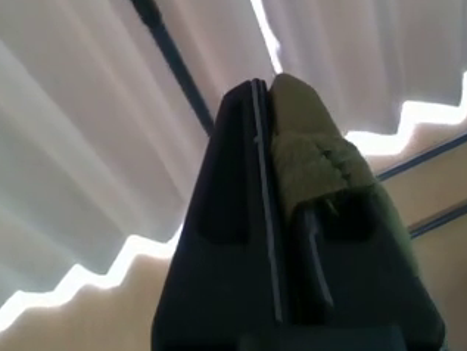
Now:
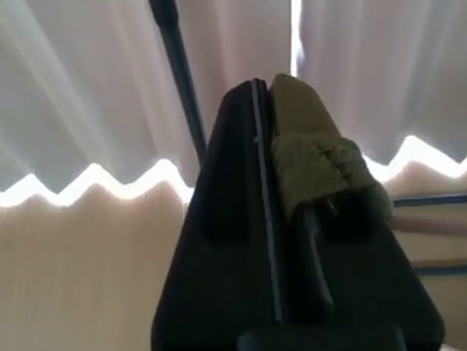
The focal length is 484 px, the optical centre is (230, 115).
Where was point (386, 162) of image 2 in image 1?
[393, 132]
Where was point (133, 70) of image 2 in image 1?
[138, 116]
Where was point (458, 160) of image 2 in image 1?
[456, 104]
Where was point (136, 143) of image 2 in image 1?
[164, 196]
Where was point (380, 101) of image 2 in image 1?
[361, 68]
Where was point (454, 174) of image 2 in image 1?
[458, 119]
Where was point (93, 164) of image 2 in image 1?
[131, 236]
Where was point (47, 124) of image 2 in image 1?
[77, 201]
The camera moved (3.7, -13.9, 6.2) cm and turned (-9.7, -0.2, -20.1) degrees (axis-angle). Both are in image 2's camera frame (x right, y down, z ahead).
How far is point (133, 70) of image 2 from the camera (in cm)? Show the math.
In image 1: (138, 116)
Lens distortion: small
Corrected for the turn = (138, 116) rotated by (9.7, 0.2, 20.1) degrees = (158, 3)
Parallax in y = 3 - 70 = -67 px
Pixels from centre = 3 - 115 = -112 px
Depth = (focal length * move down - pixels from centre * move ahead) / parallax = (484 * (-13.9) - (-112) * 6.2) / (-67) = (-6727.6 - (-694.4)) / (-67) = -6033.2 / (-67) = 90.0 cm
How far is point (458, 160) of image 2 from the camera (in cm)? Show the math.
In image 1: (456, 104)
Lens distortion: small
Corrected for the turn = (456, 104) rotated by (9.7, 0.2, 20.1) degrees = (463, 103)
Parallax in y = 103 - 160 = -57 px
Pixels from centre = 103 - 115 = -12 px
Depth = (focal length * move down - pixels from centre * move ahead) / parallax = (484 * (-13.9) - (-12) * 6.2) / (-57) = (-6727.6 - (-74.4)) / (-57) = -6653.2 / (-57) = 116.7 cm
